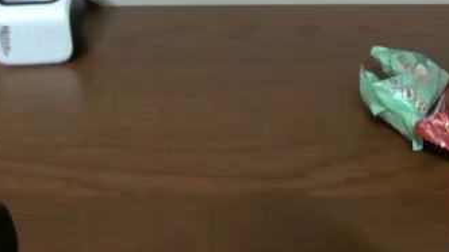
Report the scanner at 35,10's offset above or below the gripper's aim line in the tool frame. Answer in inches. down 2.2 inches
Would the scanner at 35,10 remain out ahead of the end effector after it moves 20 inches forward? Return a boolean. false
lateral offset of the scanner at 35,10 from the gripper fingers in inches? left 7.7 inches
